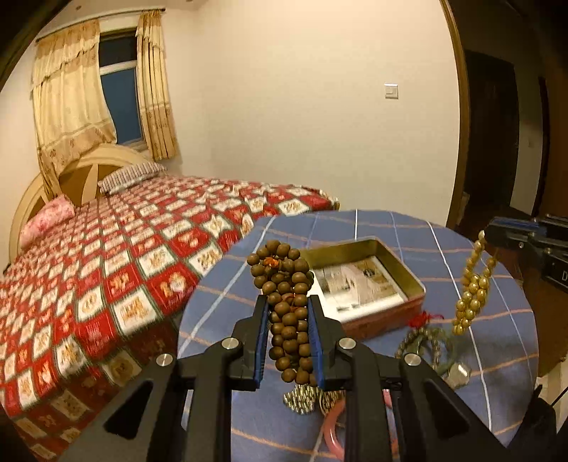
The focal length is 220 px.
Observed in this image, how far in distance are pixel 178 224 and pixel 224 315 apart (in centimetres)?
38.7

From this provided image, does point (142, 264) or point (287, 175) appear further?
point (287, 175)

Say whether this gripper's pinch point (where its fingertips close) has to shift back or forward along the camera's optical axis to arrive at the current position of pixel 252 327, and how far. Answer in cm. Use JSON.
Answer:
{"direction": "back", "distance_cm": 4.6}

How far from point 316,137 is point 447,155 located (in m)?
0.95

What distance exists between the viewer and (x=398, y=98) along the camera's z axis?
99.1 cm

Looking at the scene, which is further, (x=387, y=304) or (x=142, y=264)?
(x=142, y=264)

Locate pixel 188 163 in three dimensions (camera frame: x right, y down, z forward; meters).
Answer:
(-1.128, -0.938, 2.224)

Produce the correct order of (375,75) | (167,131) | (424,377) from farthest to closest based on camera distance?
(167,131), (375,75), (424,377)

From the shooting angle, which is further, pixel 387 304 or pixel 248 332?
pixel 387 304

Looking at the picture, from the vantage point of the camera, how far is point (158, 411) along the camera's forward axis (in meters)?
0.04

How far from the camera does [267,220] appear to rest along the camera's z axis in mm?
486

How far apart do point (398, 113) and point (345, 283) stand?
1280 mm

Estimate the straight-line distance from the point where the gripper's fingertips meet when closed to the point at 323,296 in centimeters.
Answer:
19.2

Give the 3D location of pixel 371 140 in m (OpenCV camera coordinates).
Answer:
(0.564, -0.689, 1.255)

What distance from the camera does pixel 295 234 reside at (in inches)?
17.85

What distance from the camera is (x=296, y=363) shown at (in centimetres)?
9.9

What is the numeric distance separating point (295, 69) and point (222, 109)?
0.99 metres

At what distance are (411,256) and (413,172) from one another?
43.63 inches

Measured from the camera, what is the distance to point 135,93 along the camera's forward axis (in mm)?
1450

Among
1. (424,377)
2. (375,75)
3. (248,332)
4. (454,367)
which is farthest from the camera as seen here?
(375,75)

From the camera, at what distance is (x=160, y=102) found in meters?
1.60

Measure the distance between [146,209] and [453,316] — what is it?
3.446ft

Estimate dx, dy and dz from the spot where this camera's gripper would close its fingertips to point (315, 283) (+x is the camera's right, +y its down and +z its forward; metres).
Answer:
(0.047, 0.025, 0.207)

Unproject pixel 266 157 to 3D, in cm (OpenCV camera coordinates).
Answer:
(-18.5, -79.6, 188.9)

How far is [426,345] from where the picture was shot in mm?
207

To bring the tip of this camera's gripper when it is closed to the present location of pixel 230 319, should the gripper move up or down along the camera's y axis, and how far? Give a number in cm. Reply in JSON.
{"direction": "down", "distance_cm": 6.6}

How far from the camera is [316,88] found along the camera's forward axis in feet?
4.20
